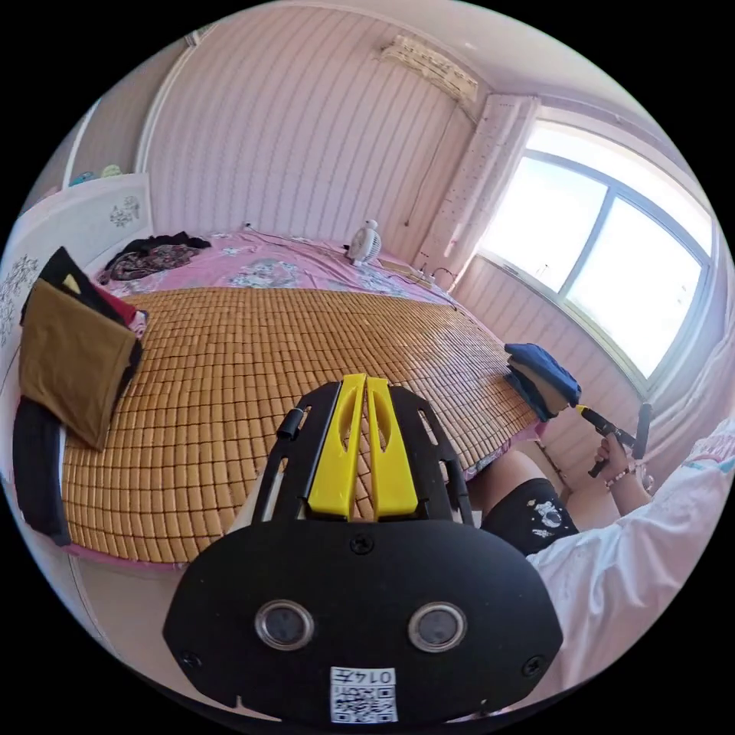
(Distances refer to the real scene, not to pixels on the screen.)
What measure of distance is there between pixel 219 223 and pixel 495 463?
218.2 centimetres

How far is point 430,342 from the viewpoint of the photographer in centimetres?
82.0

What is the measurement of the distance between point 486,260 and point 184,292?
209.3 cm

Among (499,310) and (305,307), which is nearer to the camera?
(305,307)

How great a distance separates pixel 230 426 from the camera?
33.7cm

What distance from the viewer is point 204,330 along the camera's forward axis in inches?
18.55

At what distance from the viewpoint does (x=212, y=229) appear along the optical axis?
117.8cm

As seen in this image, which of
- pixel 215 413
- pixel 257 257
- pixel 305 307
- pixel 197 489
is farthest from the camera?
pixel 257 257

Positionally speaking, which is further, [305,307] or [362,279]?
[362,279]

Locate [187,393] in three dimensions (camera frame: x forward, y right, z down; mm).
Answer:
(340, -367, 34)

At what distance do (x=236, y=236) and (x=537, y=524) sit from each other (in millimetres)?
1955

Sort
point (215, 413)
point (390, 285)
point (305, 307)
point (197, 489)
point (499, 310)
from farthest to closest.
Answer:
point (499, 310) → point (390, 285) → point (305, 307) → point (215, 413) → point (197, 489)

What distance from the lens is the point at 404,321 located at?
878mm

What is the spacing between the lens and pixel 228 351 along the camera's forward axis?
45.7cm

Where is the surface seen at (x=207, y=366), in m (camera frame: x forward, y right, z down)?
(0.404, -0.366, -0.022)

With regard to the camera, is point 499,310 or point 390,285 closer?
point 390,285

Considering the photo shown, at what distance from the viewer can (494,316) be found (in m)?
1.628

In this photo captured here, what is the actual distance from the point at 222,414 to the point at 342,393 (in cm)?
36.1

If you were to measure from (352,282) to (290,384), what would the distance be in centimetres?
74.9

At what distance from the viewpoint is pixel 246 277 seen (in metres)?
0.762

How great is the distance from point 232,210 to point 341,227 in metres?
0.938

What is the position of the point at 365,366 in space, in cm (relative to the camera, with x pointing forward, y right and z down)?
(59.0, -1.5, -2.7)

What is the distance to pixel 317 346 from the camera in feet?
1.921
